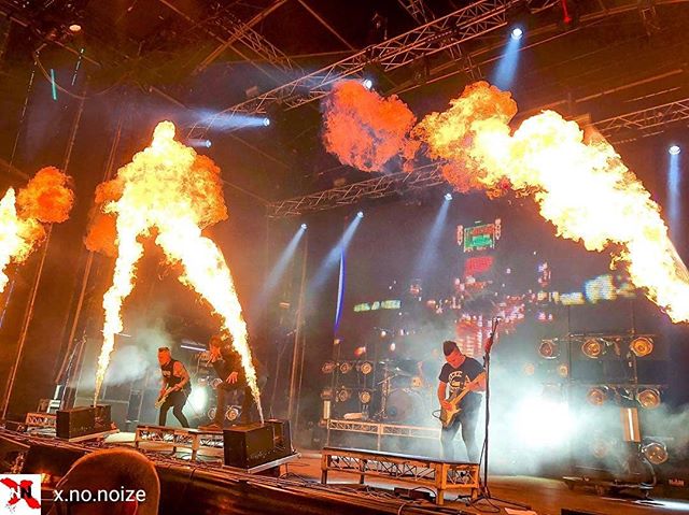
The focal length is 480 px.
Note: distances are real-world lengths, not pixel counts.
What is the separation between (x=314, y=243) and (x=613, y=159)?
10173 mm

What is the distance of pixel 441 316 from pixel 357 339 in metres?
3.11

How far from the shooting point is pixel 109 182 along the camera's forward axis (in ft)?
41.7

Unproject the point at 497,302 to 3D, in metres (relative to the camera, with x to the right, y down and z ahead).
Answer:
(4.19, 1.23, 13.08)

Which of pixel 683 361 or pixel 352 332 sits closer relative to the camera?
pixel 683 361

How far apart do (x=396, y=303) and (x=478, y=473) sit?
9.45m

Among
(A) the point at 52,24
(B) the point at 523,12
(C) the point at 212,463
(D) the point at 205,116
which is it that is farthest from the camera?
(D) the point at 205,116

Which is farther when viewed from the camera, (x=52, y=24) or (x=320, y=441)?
(x=320, y=441)

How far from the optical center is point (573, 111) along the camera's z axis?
11.5 metres

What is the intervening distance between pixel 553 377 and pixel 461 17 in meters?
8.30

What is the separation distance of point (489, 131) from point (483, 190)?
15.8ft

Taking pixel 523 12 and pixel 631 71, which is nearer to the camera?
pixel 523 12

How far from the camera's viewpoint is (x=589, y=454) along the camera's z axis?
10023 mm

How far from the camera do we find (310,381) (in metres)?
16.0

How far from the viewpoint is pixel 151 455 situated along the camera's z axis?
6.57 meters

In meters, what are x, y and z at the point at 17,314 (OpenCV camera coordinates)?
(-7.76, 1.36, 11.38)

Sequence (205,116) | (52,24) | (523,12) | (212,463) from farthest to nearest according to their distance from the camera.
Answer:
(205,116)
(52,24)
(523,12)
(212,463)

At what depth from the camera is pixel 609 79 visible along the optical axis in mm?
11742

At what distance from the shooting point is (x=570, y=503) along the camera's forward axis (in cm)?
707

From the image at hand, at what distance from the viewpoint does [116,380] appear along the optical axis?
12.1m

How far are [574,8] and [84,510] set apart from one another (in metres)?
10.00

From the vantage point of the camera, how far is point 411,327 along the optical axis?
1466cm

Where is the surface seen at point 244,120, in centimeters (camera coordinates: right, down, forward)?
(-291, -399, 1398)
